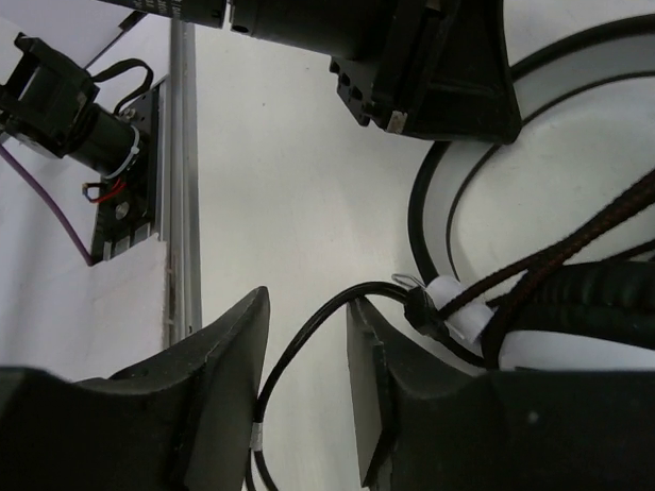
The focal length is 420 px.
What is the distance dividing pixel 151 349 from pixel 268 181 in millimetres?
166

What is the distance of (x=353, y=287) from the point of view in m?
0.237

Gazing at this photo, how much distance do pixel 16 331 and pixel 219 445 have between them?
51.8 cm

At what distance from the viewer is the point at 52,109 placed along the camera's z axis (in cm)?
36.7

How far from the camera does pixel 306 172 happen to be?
0.320m

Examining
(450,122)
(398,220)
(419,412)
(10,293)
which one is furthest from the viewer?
(10,293)

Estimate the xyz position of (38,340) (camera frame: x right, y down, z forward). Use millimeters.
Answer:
(-309, 102, 437)

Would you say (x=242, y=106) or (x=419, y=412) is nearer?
(x=419, y=412)

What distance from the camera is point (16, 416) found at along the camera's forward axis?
1.33 inches

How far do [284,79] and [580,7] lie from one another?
0.760 ft

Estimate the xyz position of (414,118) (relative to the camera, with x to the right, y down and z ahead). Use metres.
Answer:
(0.037, -0.054, 0.180)

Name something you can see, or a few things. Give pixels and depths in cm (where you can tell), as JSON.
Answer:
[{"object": "black cord", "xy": [296, 343]}, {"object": "white tie", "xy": [470, 319]}, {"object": "headband", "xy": [580, 67], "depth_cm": 21.1}]

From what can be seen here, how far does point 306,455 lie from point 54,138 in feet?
1.156

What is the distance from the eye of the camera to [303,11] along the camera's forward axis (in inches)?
5.99

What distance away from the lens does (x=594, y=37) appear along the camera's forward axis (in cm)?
19.8

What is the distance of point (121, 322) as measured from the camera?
14.57 inches

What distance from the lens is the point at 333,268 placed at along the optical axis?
27.2 cm

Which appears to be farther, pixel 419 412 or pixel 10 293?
pixel 10 293
